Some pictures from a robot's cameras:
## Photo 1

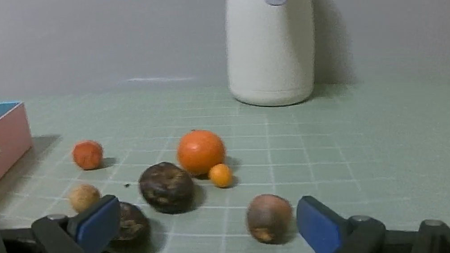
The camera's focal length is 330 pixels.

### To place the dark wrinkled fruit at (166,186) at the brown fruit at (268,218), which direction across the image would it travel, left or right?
right

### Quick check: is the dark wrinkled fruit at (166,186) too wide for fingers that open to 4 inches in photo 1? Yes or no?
no

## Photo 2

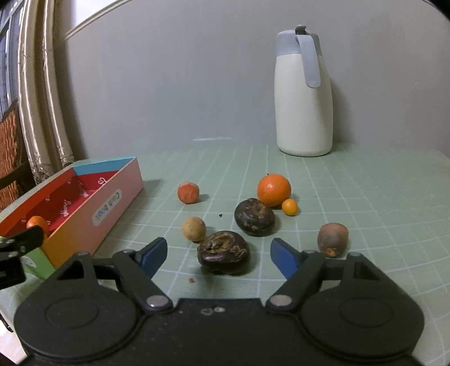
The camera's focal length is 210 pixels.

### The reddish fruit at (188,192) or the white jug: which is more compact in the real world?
the reddish fruit

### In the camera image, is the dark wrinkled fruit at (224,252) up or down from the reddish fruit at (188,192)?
down

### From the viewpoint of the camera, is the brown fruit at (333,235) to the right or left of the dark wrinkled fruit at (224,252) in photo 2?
right

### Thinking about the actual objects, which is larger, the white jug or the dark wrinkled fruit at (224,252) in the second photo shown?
the white jug

